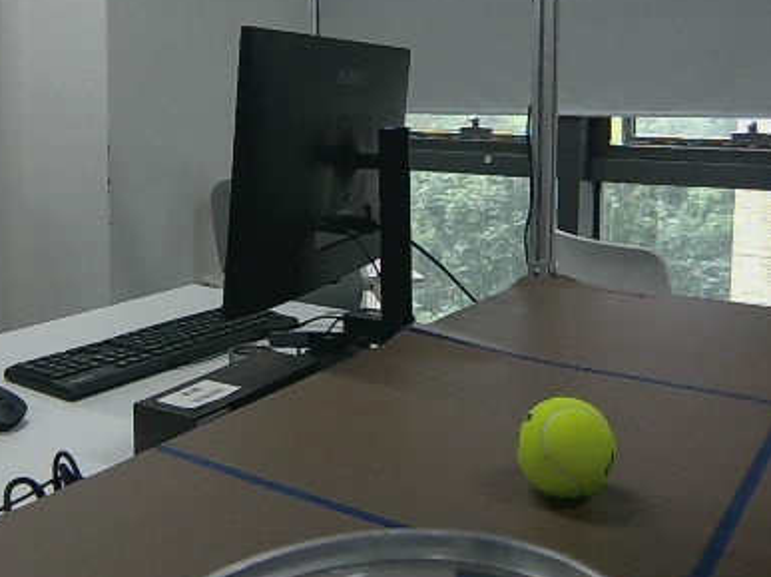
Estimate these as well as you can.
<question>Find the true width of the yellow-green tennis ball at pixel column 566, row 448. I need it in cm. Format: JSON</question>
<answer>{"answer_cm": 6.4}</answer>
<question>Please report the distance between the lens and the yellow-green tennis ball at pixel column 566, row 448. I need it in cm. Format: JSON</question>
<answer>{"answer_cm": 62.6}</answer>
